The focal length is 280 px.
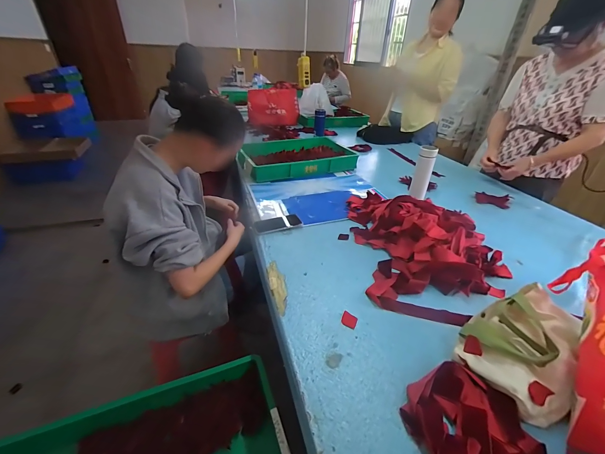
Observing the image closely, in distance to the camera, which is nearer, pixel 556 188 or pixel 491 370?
pixel 491 370

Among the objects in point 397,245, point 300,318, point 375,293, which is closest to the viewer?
point 300,318

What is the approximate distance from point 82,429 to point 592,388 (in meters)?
0.910

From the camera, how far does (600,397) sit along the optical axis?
1.290 ft

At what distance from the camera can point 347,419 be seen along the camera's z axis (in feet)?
1.479

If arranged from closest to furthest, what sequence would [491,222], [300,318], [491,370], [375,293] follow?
[491,370]
[300,318]
[375,293]
[491,222]

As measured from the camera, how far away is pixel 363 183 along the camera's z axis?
4.237 feet

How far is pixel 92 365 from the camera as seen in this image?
3.843 ft

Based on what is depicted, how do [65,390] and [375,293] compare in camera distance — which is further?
[65,390]

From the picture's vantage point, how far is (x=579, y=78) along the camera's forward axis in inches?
43.26

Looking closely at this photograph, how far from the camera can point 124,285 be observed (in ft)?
4.345

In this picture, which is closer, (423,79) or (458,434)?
(458,434)

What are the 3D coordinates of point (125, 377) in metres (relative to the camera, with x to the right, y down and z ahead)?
(-0.778, 0.665, 1.218)

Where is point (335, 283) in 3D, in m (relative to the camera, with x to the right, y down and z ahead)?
(0.086, 0.148, 0.724)

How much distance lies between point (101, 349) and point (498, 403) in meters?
1.413

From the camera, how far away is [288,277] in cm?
73.5

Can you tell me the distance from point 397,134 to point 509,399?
1.828 meters

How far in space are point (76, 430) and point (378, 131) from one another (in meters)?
2.054

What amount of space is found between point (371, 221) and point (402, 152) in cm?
96.1

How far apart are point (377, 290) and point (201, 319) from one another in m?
0.535

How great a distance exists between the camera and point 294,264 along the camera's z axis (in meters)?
0.783

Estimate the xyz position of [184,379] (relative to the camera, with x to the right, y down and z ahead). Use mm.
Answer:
(-283, 366, 663)

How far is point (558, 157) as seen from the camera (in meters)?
1.205
